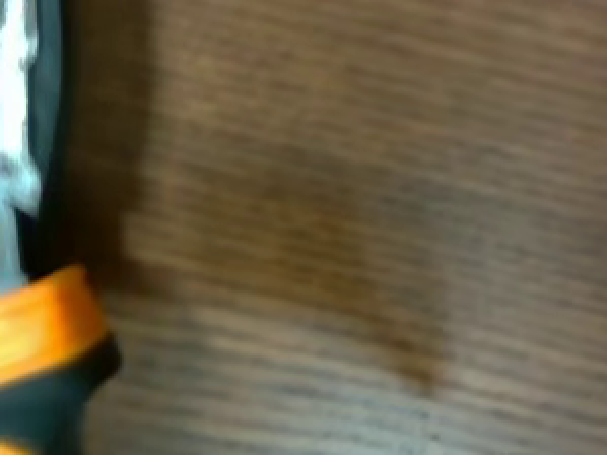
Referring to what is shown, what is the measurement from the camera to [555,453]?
12.4 cm

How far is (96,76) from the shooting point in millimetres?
96

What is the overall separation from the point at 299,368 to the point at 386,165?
3.6 cm

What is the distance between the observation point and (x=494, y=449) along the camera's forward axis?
4.79 inches

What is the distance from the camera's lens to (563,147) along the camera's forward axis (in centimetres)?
11.0

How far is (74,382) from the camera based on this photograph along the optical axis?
0.087 m

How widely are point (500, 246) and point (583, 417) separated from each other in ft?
0.115

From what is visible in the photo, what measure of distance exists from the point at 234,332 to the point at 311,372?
15mm

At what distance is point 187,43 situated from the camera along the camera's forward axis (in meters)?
0.098

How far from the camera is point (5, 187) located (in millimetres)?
82

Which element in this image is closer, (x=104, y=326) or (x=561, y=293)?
(x=104, y=326)

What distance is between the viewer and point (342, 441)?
0.117 metres

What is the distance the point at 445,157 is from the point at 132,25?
52 millimetres

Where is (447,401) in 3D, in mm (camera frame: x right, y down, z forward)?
(24, 30, 118)

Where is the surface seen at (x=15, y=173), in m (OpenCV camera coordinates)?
(-0.038, -0.007, 0.082)

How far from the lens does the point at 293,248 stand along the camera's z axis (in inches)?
4.23

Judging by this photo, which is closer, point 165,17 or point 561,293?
point 165,17

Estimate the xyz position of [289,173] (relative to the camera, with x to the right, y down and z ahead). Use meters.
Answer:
(-0.003, -0.008, 0.104)

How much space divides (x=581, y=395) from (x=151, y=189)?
0.265 ft

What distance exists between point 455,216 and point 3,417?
75 mm
